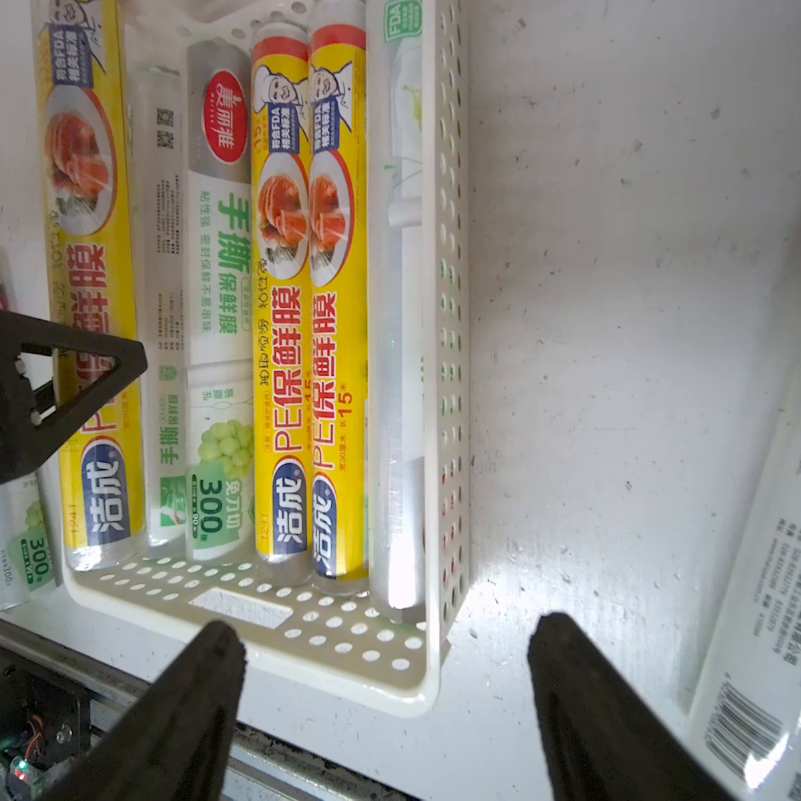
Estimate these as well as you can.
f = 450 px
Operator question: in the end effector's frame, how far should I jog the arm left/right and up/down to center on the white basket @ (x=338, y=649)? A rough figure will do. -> Shift 2 cm to the left and 11 cm down.
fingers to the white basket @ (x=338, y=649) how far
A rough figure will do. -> 14 cm from the fingertips.
